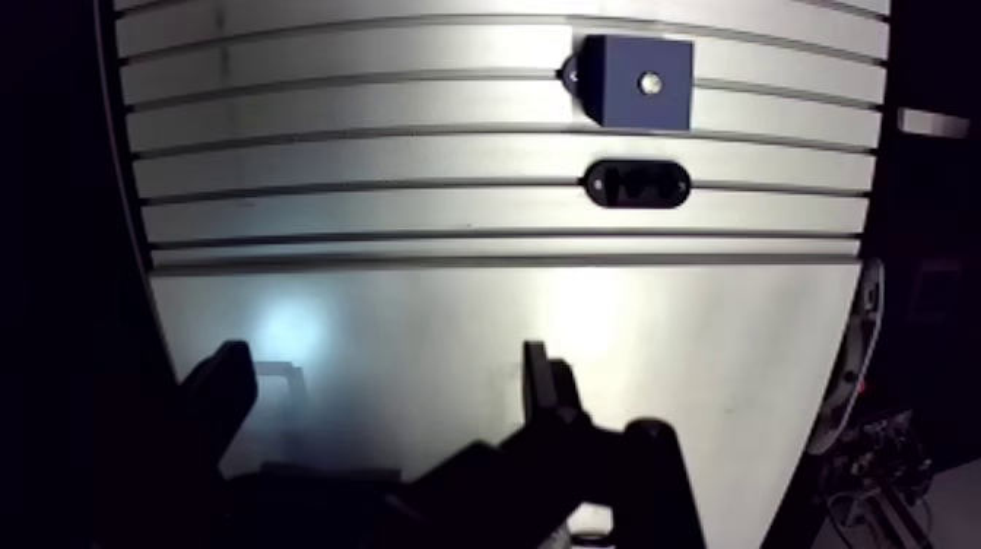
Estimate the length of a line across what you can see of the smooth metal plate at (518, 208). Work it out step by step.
True size: about 3.9 cm
Opposite edges: (504, 189), (505, 230)
Size in the image = sqrt((505 - 504)^2 + (230 - 189)^2) = 41 px
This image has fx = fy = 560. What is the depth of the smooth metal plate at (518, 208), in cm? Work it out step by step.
Depth = focal length * true size / size in the image = 560 * 3.9 / 41 = 53.3 cm
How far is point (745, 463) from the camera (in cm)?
65.6
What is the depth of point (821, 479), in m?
1.866
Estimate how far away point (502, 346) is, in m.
0.569
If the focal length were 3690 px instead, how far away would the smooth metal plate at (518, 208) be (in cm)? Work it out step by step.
Depth = focal length * true size / size in the image = 3690 * 3.9 / 41 = 351.0 cm
